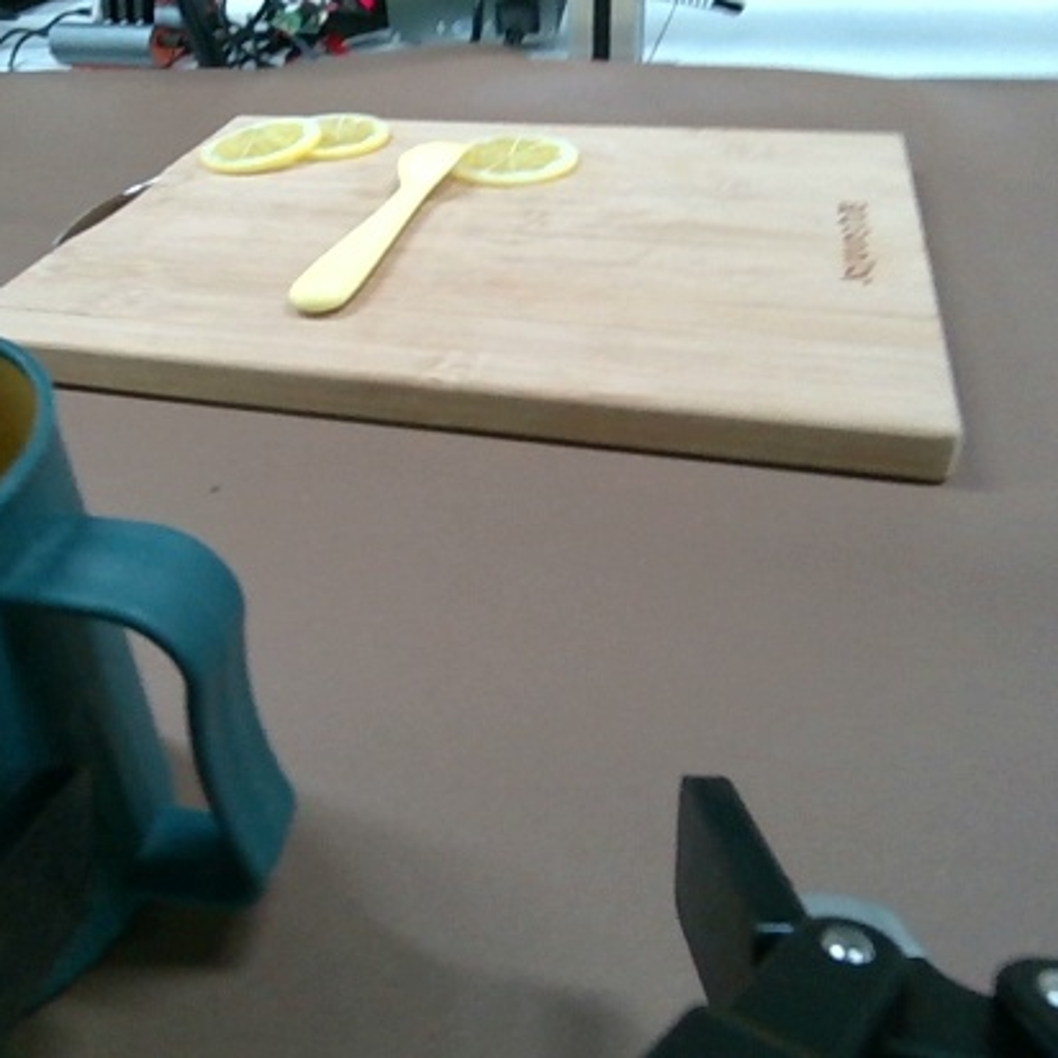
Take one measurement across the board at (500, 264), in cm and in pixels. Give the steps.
True size ≈ 32.5 cm
Opposite edges: (99, 223), (937, 310)
Size in pixels = √((937 − 99)² + (310 − 223)²) = 843 px
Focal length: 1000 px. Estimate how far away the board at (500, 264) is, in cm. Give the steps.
Depth = focal length × true size / size in pixels = 1000 × 32.5 / 843 = 38.6 cm
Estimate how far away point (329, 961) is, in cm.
17.6
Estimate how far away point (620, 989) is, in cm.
16.8
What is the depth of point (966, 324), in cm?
34.1
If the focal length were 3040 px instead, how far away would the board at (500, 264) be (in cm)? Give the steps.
Depth = focal length × true size / size in pixels = 3040 × 32.5 / 843 = 117.2 cm
